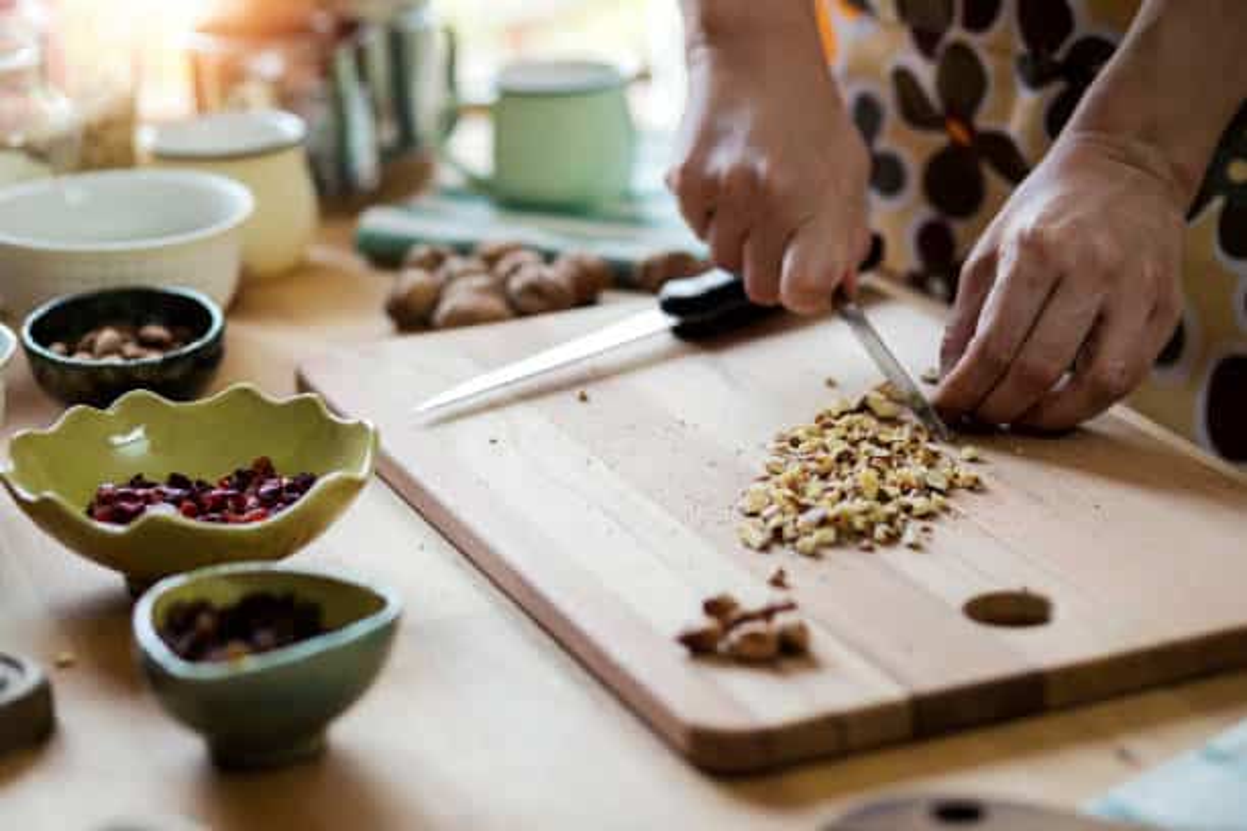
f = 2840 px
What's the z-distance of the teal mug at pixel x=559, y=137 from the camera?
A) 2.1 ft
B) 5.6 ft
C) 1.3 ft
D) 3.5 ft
B) 5.6 ft
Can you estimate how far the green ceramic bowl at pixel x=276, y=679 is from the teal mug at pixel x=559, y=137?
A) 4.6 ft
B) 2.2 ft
B) 2.2 ft
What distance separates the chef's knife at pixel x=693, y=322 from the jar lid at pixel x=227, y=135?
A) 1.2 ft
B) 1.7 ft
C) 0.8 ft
A) 1.2 ft
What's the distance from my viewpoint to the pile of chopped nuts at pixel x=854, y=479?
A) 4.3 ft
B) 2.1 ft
A) 4.3 ft
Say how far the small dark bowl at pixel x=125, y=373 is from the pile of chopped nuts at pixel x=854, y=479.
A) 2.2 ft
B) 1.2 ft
B) 1.2 ft
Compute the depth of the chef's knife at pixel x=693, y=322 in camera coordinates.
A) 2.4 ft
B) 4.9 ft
B) 4.9 ft
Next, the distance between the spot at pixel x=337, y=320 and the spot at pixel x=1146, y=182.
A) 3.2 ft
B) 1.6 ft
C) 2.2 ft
B) 1.6 ft
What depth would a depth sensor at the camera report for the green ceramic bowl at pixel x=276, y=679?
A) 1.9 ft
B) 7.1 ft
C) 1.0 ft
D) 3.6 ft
D) 3.6 ft
